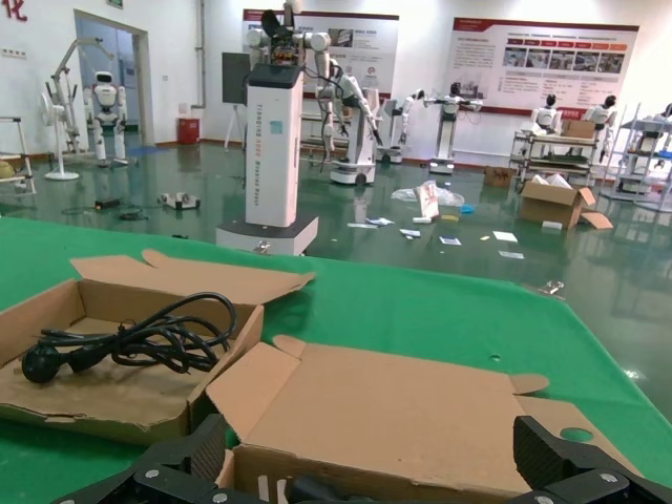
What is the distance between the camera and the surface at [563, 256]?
350cm.

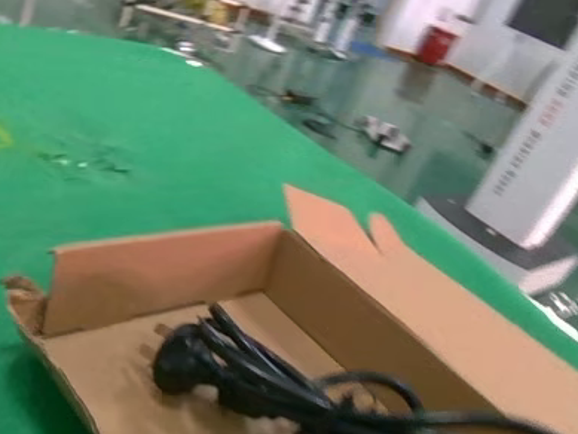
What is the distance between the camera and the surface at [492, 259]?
223cm.

